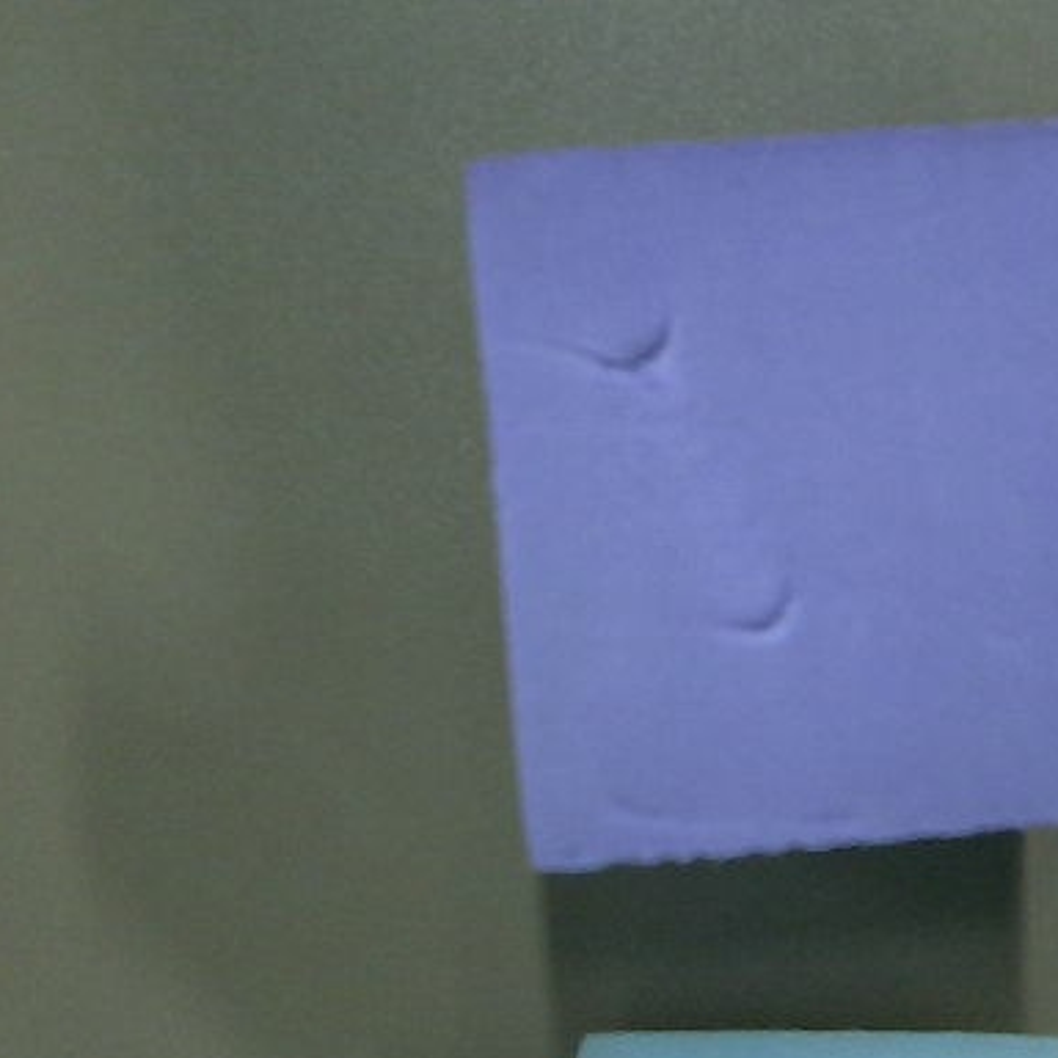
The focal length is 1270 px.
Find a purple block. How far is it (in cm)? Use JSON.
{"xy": [841, 489], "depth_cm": 10.8}
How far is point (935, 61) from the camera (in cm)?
16.7
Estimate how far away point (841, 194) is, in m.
0.107
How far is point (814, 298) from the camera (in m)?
0.107
